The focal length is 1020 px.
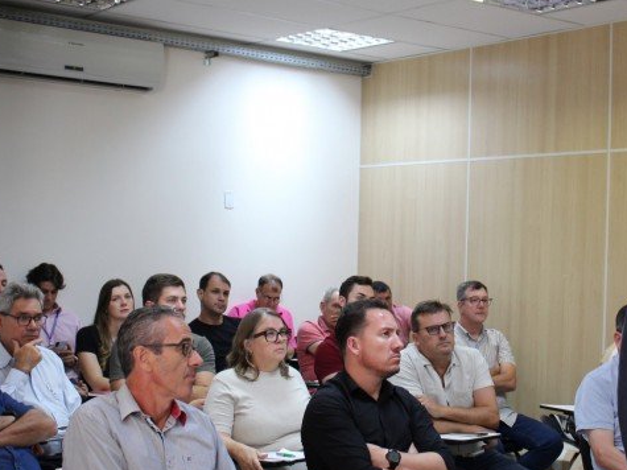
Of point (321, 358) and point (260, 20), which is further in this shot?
point (260, 20)

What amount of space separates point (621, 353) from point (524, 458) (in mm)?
3780

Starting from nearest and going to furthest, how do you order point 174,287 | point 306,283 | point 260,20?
1. point 174,287
2. point 260,20
3. point 306,283

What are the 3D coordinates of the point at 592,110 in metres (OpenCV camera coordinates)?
(2.02, -0.91, 7.27)

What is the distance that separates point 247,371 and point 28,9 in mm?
3879

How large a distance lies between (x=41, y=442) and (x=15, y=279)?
3.41 m

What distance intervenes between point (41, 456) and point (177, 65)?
4484mm

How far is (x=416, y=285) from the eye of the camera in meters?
8.71

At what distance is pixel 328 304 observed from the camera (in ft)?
25.5

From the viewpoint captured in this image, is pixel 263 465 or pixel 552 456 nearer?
pixel 263 465

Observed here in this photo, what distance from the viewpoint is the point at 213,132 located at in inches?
333

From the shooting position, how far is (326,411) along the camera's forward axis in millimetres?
3628

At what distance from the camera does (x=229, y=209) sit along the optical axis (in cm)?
853

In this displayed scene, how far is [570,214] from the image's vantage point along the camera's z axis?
7395 millimetres

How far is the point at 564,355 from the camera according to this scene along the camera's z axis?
7.37 metres

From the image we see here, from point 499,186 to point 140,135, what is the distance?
9.40 ft

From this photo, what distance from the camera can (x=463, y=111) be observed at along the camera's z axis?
8337 mm

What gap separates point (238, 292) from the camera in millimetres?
8517

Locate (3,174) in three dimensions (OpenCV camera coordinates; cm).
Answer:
(-222, -43, 744)

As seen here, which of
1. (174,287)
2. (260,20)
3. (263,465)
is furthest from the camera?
(260,20)

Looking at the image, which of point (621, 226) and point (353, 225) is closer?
point (621, 226)

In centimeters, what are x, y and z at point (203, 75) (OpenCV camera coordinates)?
(-89, -130, 839)

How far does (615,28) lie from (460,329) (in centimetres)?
241
